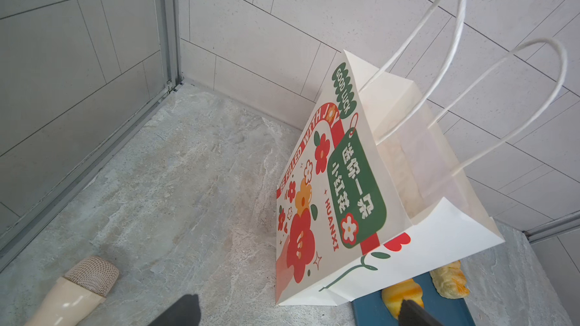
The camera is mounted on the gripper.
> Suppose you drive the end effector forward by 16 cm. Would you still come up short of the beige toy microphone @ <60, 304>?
no
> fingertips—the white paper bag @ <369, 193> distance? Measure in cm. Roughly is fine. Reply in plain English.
9 cm away.
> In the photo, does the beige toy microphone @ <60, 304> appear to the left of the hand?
yes
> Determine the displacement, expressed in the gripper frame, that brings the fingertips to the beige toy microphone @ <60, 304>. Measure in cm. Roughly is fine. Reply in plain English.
The gripper should go 24 cm to the left, 11 cm down and 9 cm forward.
